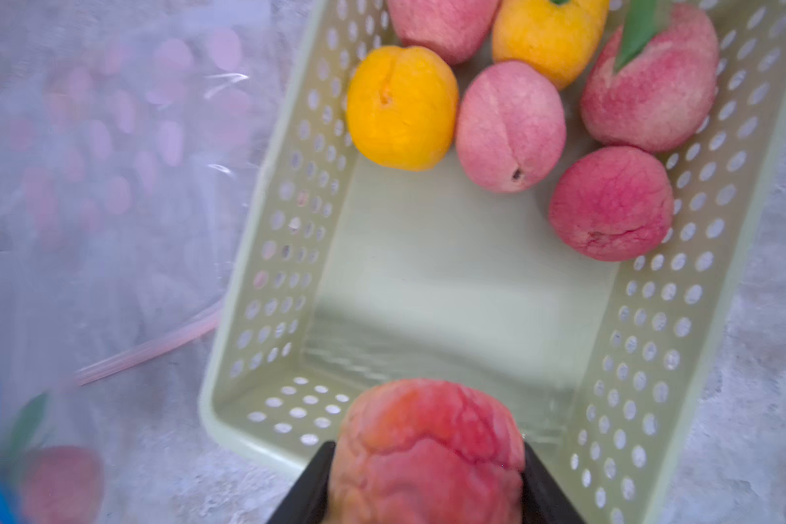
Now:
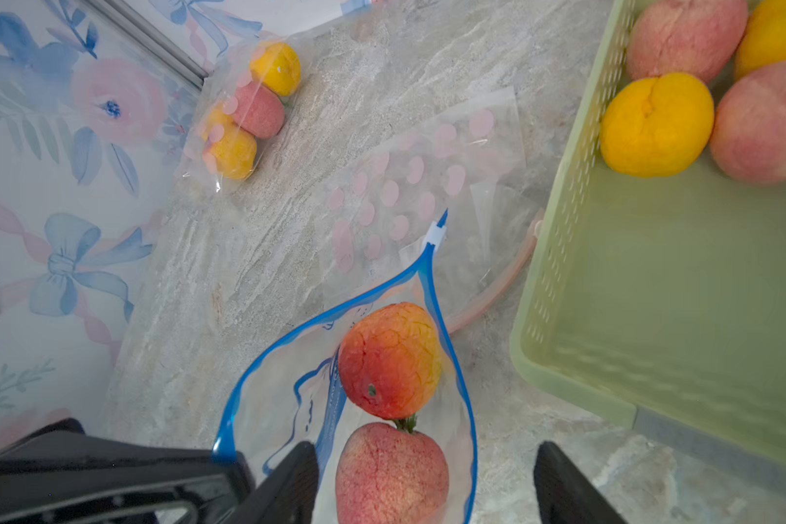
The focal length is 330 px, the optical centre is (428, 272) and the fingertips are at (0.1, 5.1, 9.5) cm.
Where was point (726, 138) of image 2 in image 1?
[461, 144]
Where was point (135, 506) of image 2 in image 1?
out of view
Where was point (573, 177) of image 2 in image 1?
[295, 177]
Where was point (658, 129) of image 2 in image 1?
[391, 125]
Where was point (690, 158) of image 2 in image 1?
[434, 158]
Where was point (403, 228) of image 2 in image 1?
[124, 196]
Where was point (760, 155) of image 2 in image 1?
[484, 172]
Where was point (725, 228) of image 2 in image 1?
[463, 234]
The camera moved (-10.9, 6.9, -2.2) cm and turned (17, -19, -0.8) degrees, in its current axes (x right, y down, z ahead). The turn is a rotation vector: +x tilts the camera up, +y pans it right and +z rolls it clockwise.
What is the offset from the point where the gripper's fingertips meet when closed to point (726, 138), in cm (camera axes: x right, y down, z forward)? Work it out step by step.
Match in image 1: (461, 144)
Lens distortion: small
Without the rotation = (461, 144) rotated by (-17, 19, 0.8) degrees = (575, 243)
Parallax in x = 575 - 726 = -151 px
Pixels from centre = 575 - 428 = 147 px
Depth = (focal length * move right - pixels from centre * move ahead) / parallax = (330 * (-10.9) - 147 * (-2.2)) / (-151) = (-3597 - (-323.4)) / (-151) = -3273.6 / (-151) = 21.7 cm
Right of the camera ~ 19.7 cm
Down from the camera ~ -8.3 cm
Offset = (right, down, depth) - fingertips = (19.7, -8.3, 21.7) - (0.1, 5.1, 9.5) = (19.6, -13.4, 12.2) cm
Between the fingers? no
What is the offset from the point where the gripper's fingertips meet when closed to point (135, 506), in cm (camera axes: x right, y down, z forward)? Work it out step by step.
Match in image 1: out of view, so can't triangulate
Depth by eye ~ 10.4 cm
Right of the camera ~ -9.3 cm
Down from the camera ~ 6.9 cm
Offset = (right, down, depth) - fingertips = (-9.3, 6.9, 10.4) - (0.1, 5.1, 9.5) = (-9.4, 1.8, 0.9) cm
Between the fingers? no
